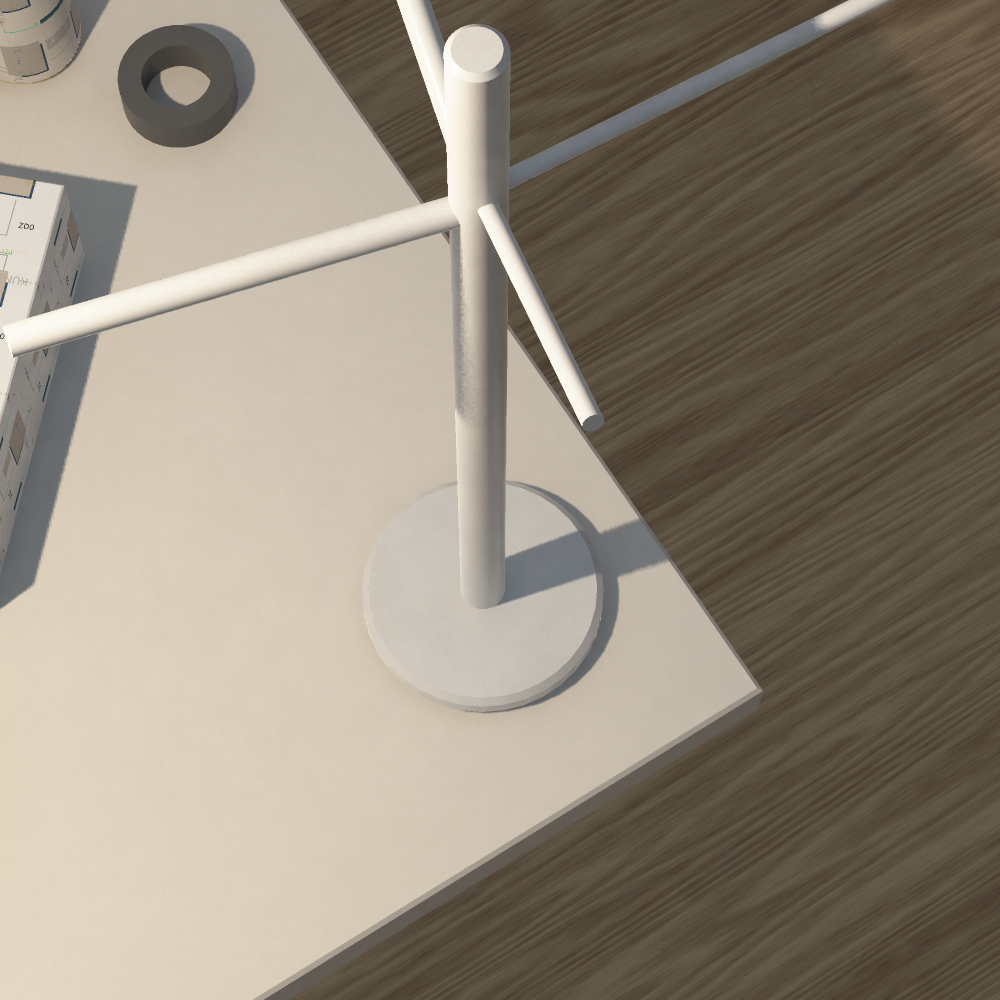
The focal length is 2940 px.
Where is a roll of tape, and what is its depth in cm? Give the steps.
Pixel: (162, 57)
Edges: (167, 26), (187, 146)
Apparent span = sqrt((187 - 167)^2 + (146 - 26)^2) = 122 px
True span: about 5.7 cm
Distance from the camera = focal length * true span / apparent span = 2940 * 5.7 / 122 = 137.4 cm
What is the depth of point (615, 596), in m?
1.274
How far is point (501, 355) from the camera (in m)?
1.016
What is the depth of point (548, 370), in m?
2.243
